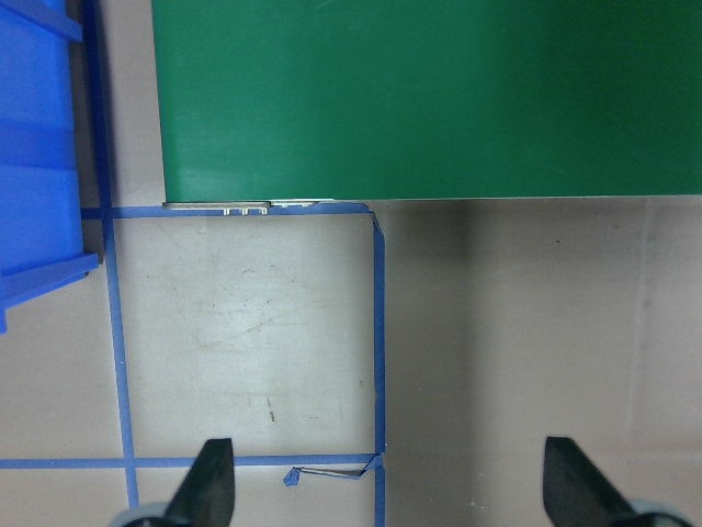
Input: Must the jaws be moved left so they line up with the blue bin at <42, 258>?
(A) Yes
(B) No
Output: (A) Yes
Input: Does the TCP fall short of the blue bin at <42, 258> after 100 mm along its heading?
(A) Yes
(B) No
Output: (A) Yes
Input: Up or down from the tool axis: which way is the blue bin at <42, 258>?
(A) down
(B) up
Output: (B) up
